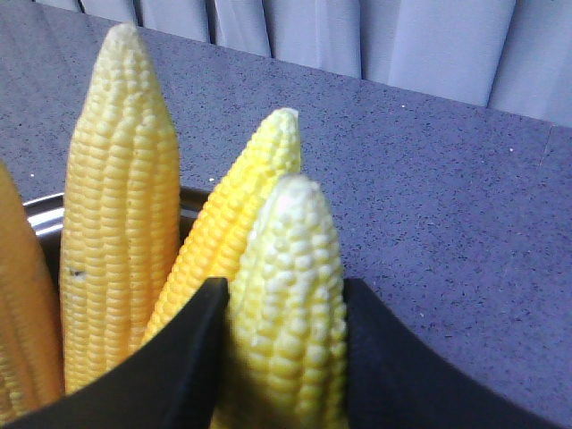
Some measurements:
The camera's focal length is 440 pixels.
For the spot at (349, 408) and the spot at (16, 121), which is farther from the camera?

The spot at (16, 121) is the farther one.

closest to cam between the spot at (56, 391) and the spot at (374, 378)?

It looks like the spot at (374, 378) is nearer.

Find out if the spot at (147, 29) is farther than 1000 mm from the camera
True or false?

false

